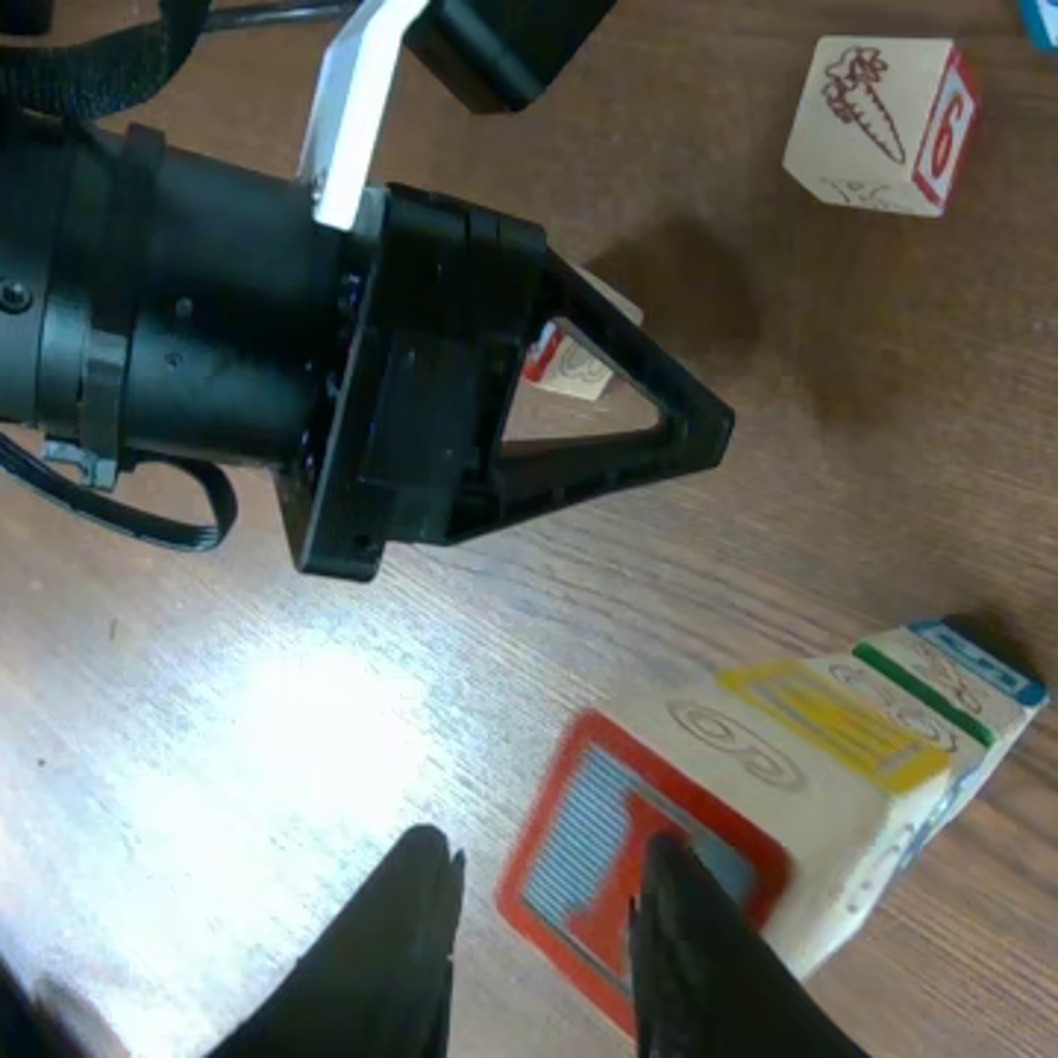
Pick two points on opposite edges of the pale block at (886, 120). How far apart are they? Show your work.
Physical size ≈ 3.9 cm
Edge pixels: (800, 98), (965, 141)
Size in pixels = √((965 − 800)² + (141 − 98)²) = 171 px
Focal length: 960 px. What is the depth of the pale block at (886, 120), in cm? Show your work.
Depth = focal length × physical size ÷ size in pixels = 960 × 3.9 ÷ 171 = 21.9 cm
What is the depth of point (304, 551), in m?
0.161
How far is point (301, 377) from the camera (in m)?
0.171
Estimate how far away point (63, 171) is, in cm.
15.6
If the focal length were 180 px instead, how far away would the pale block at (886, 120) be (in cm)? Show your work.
Depth = focal length × physical size ÷ size in pixels = 180 × 3.9 ÷ 171 = 4.1 cm
